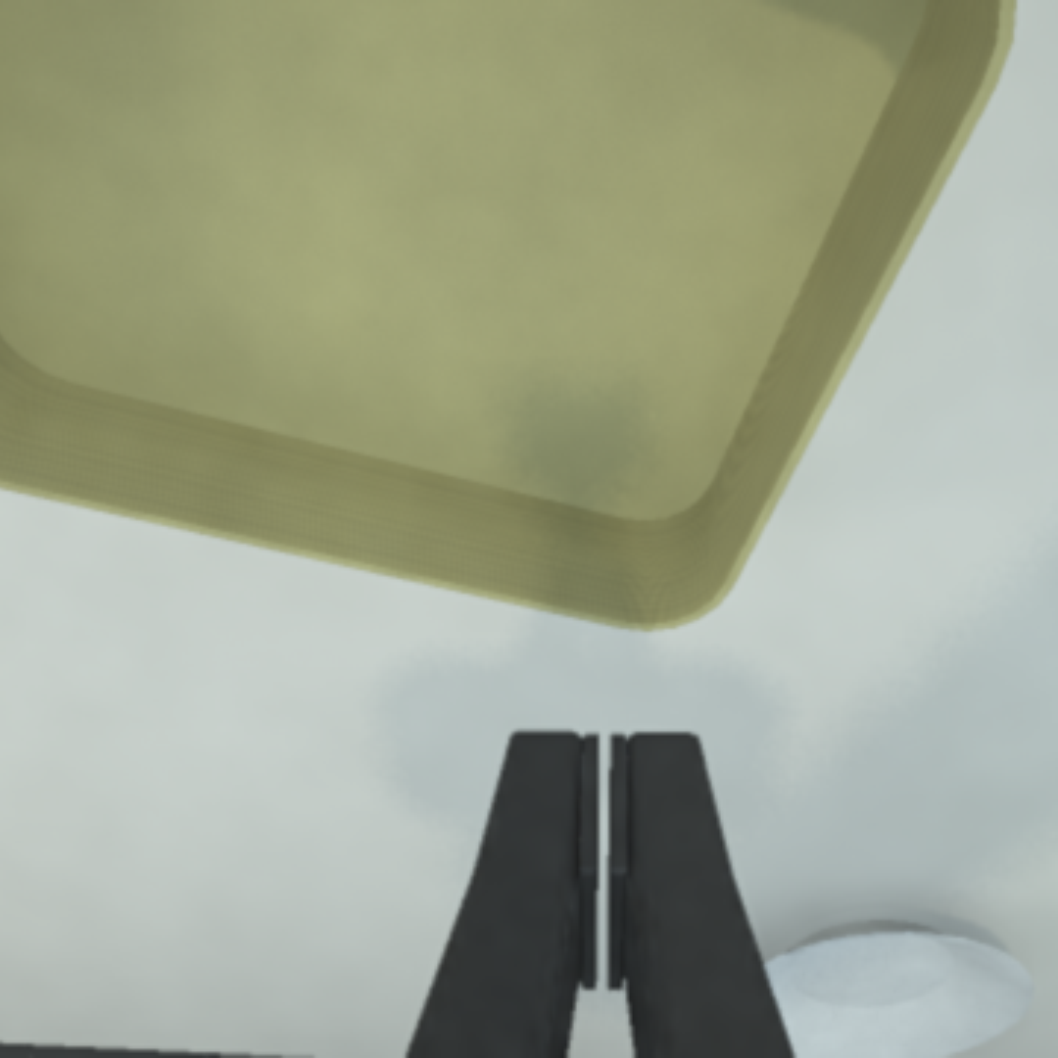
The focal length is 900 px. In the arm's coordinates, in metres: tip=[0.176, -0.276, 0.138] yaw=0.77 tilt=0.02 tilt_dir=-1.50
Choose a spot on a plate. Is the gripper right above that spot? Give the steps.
Plate: at (894, 991)
Spot straight below the gripper: (617, 257)
Offset right in the picture ~ 0.148 m
Offset up in the picture ~ -0.387 m
Picture right, in the arm's axes = (cos(yaw), sin(yaw)) = (cos(0.77), sin(0.77)) = (0.718, 0.696)
Picture up, in the arm's axes = (-sin(yaw), cos(yaw)) = (-0.696, 0.718)
Move = offset right * picture right + offset up * picture up = 0.148 * (0.718, 0.696) + (-0.387) * (-0.696, 0.718) = (0.376, -0.175) m
New position = tip + move = (0.176, -0.276) + (0.376, -0.175) = (0.552, -0.451) m
Length of the move = sqrt(0.376**2 + (-0.175)**2) = 0.415 m
Lined up (within 0.02 m)? 0.415 >= 0.02, so no
